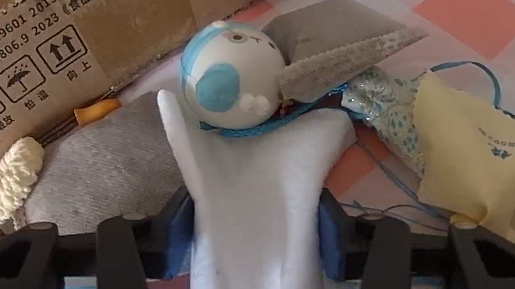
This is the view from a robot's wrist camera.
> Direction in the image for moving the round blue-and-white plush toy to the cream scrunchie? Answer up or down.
down
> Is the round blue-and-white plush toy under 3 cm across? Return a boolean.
false
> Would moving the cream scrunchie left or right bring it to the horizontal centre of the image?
right
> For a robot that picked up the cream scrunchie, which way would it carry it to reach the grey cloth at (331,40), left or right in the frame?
right
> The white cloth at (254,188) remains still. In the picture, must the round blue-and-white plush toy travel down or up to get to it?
down
